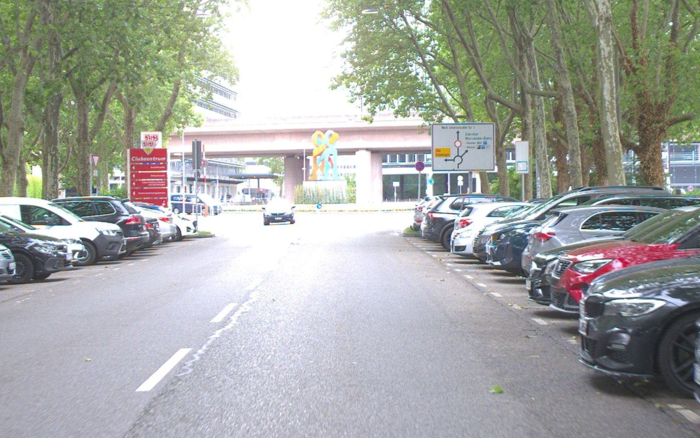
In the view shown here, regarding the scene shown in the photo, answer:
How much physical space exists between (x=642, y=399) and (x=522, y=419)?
4.99ft

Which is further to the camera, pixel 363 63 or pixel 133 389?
pixel 363 63

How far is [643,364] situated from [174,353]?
499 centimetres

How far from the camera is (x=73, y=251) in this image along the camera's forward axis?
28563 mm

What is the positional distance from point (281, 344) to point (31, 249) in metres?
14.4

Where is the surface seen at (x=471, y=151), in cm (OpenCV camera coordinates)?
(480, -267, 5722)

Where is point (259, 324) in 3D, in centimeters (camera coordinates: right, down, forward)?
(-107, 124, 1729)

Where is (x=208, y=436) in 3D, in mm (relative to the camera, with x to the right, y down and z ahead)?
(-896, 1367, 9175)

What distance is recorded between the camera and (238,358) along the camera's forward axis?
44.6 ft

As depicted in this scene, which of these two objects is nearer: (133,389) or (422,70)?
(133,389)

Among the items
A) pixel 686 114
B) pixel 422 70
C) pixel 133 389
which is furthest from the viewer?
pixel 422 70

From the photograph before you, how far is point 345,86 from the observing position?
66355 mm

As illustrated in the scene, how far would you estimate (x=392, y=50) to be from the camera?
7344cm

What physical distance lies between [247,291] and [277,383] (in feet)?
37.9

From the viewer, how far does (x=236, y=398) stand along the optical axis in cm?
1097

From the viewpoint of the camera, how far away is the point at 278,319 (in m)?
18.0

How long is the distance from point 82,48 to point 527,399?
45206 mm

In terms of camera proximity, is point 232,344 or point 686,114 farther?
point 686,114

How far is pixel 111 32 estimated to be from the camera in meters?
48.3

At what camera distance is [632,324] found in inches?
430

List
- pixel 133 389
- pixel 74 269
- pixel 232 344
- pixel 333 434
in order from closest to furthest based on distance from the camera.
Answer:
1. pixel 333 434
2. pixel 133 389
3. pixel 232 344
4. pixel 74 269

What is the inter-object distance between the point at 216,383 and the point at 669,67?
6171 centimetres

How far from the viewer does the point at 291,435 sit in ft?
30.3
